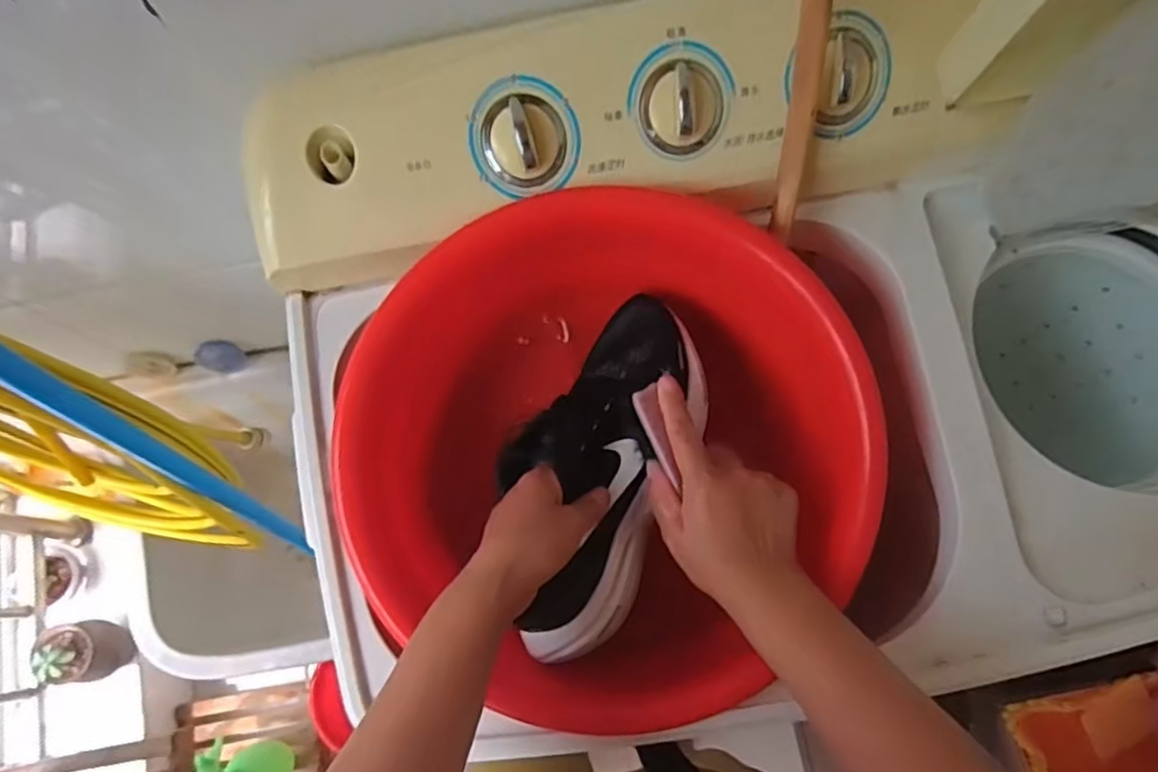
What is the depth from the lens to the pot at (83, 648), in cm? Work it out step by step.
Opposite edges: (30, 661), (135, 644)
Physical size parallel to the image plane ≈ 17.0 cm
Apparent size = √((135 − 30)² + (661 − 644)²) = 106 px
Focal length ≈ 650 px
Distance = focal length × physical size / apparent size = 650 × 17.0 / 106 = 104.2 cm
